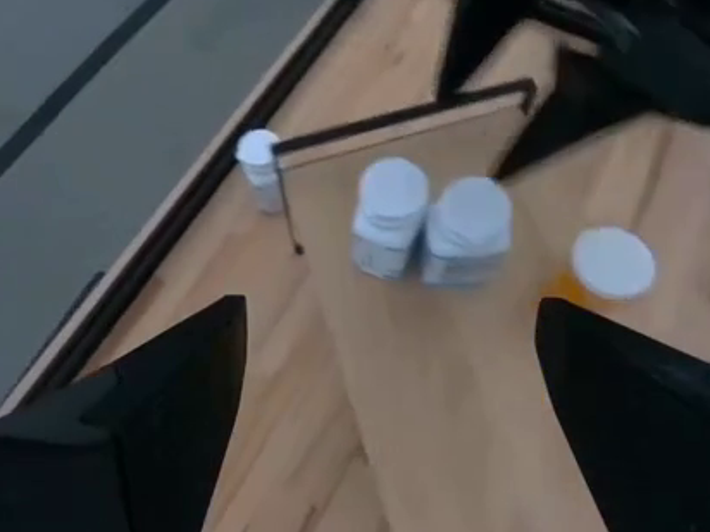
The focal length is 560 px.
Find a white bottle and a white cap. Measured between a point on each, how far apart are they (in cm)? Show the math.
White bottle: pixel (392, 207), depth: about 31.0 cm
White cap: pixel (610, 253), depth: about 31.0 cm
Offset in the image plane: about 12.5 cm
Depth offset = 31.0 - 31.0 = 0.0 cm
Total distance = sqrt(offset in the image plane^2 + depth offset^2) = sqrt(12.5^2 + 0.0^2) = 12.5 cm
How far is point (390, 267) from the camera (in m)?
0.358
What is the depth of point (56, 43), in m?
1.779
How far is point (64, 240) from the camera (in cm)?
147.7
